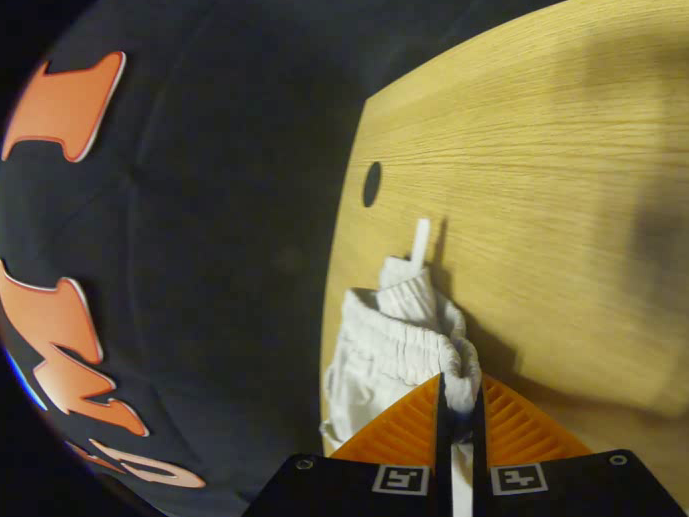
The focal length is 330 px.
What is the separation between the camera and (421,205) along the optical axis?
0.779 ft

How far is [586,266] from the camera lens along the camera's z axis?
3.88 inches

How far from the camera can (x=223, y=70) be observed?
0.326 m

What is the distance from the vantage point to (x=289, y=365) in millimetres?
493

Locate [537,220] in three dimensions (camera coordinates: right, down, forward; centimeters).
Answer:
(8.8, -2.0, 12.7)

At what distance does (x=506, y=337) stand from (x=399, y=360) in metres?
0.063

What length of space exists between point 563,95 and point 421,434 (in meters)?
0.180

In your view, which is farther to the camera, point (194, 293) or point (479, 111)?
point (194, 293)

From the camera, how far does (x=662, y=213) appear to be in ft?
0.219

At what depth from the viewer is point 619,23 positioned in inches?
2.73

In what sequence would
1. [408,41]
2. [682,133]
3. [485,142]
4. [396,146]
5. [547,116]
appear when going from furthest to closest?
[408,41] → [396,146] → [485,142] → [547,116] → [682,133]

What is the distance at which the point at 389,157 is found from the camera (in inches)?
12.20

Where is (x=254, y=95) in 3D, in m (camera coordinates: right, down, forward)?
(-0.136, -0.227, 0.356)

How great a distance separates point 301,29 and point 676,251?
479 millimetres

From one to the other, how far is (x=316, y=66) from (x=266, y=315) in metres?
0.394

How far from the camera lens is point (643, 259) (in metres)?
0.074

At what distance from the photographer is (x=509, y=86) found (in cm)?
15.1

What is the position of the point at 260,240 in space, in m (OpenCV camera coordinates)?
(-0.116, -0.025, 0.424)

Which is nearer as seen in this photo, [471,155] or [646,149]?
[646,149]

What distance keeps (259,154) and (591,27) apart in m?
0.380

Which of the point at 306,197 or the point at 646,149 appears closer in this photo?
the point at 646,149

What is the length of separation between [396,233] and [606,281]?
0.191 metres

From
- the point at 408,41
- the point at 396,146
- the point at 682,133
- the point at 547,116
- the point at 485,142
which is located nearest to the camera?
the point at 682,133
